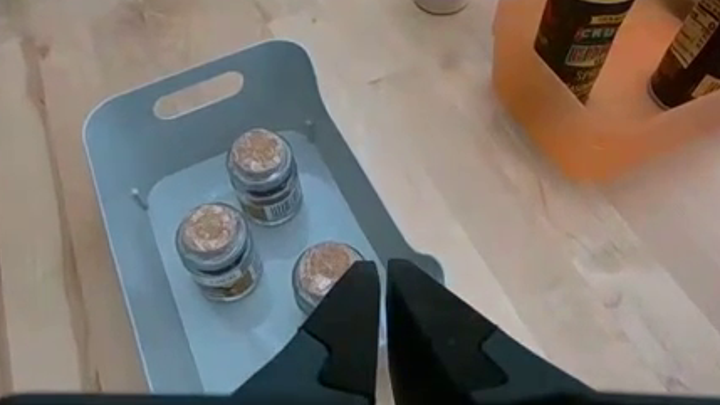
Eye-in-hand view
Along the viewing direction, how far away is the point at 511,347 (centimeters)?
The distance from the camera to the point at 511,347 is 7.1 cm.

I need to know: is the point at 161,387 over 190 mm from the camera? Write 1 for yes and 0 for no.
1

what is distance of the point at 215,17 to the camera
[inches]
The distance between the lens and the point at 215,17 is 17.9 in.

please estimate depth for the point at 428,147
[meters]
The z-distance from the camera to the point at 428,147 is 0.382 m.

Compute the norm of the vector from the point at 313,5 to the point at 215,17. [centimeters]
The actual distance between the point at 313,5 and the point at 215,17 is close to 8.4 cm.

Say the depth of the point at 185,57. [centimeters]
The point at 185,57 lies at roughly 42.9 cm from the camera.

